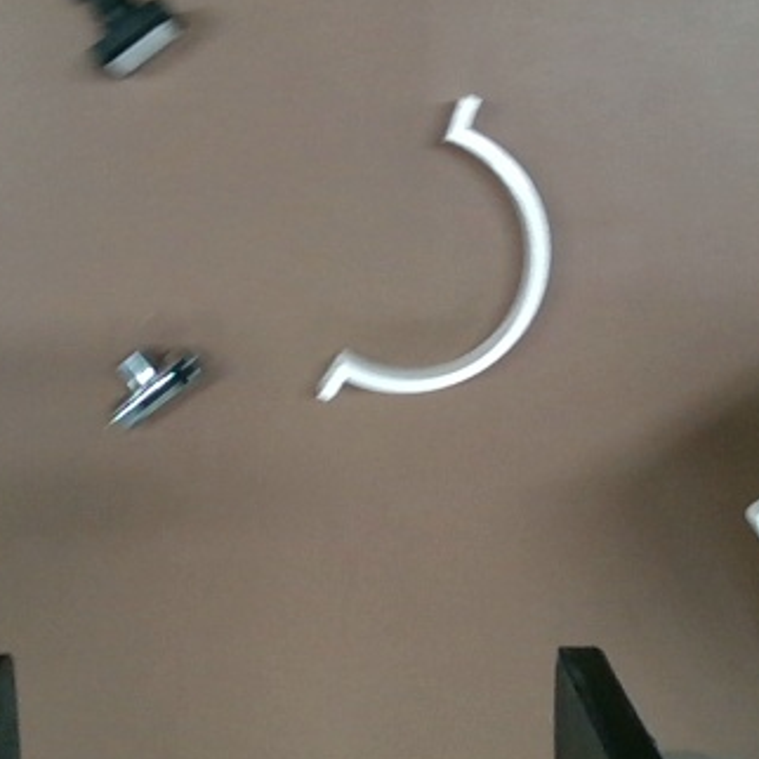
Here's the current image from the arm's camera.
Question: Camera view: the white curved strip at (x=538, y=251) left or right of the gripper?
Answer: right

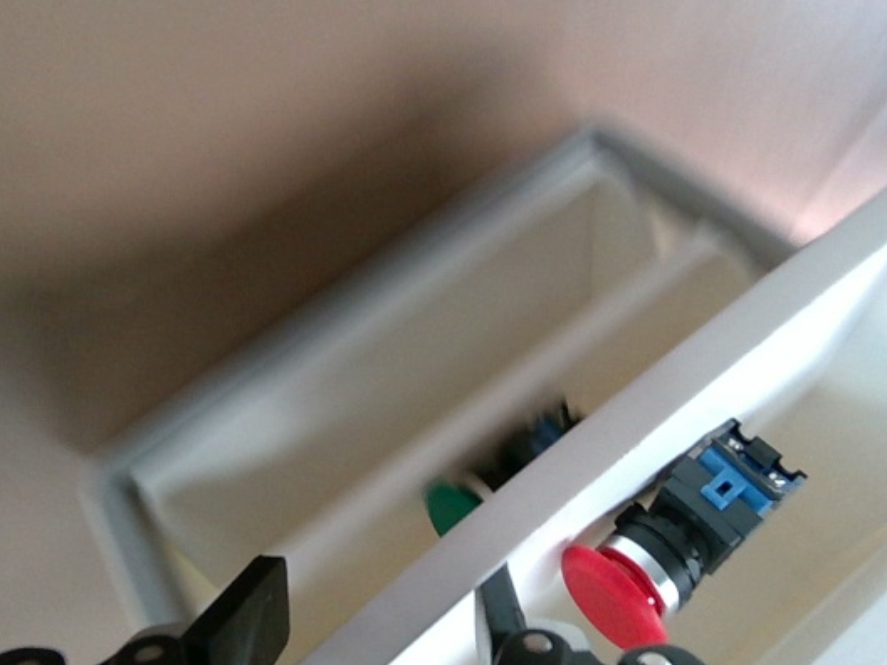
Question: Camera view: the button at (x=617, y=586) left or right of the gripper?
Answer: right

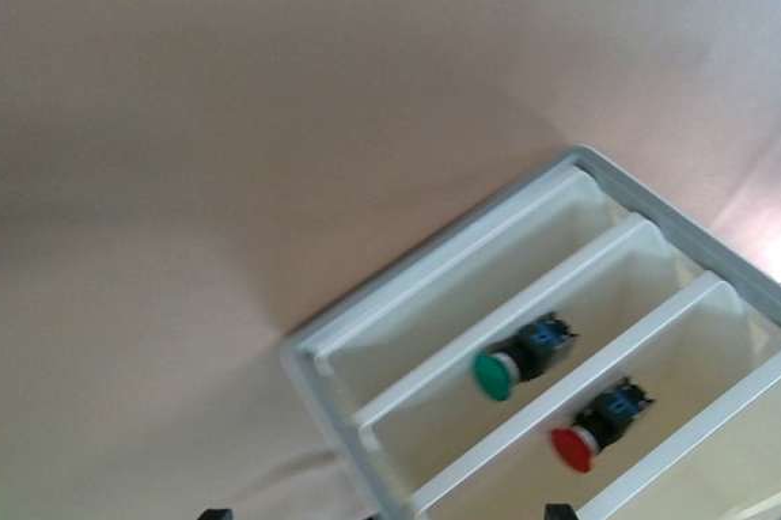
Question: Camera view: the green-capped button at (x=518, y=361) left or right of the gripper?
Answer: right

